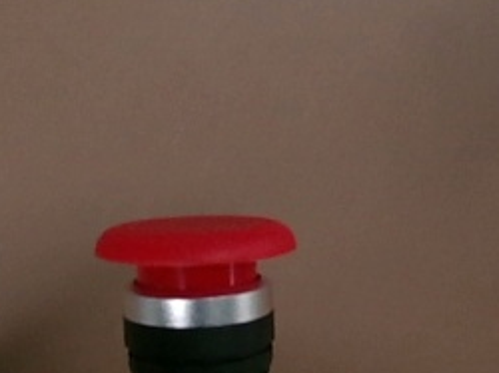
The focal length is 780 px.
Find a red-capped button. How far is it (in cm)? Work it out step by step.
Location: (190, 256)
Edges: (98, 256), (274, 256)
Apparent size = 274 − 98 = 176 px
Physical size ≈ 3.3 cm
Depth = focal length × physical size ÷ apparent size = 780 × 3.3 ÷ 176 = 14.6 cm
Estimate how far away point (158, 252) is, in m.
0.139
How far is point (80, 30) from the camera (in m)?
0.366
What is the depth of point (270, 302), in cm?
14.6
